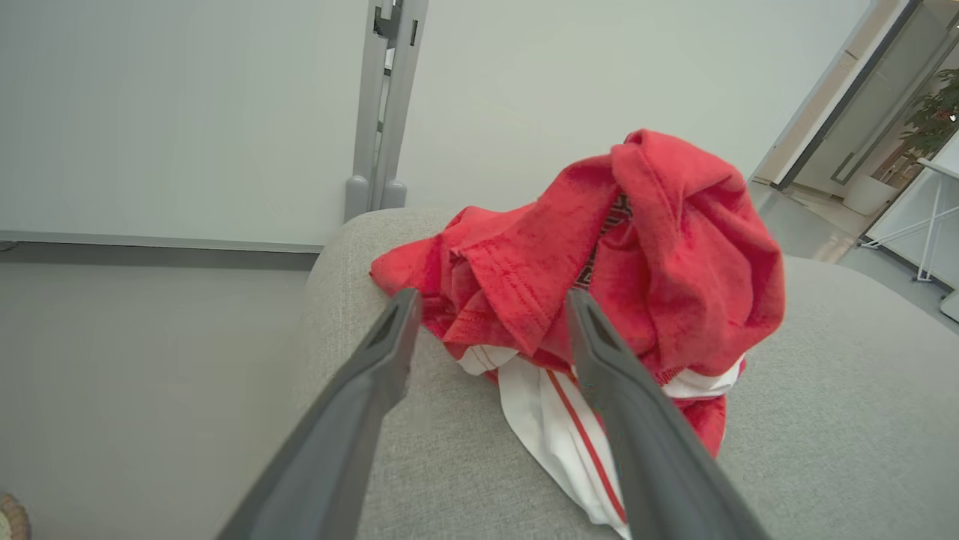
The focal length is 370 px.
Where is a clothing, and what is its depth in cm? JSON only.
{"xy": [640, 231], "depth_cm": 13.7}
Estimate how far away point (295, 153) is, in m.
0.61
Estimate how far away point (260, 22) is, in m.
0.49
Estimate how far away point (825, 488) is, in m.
0.23
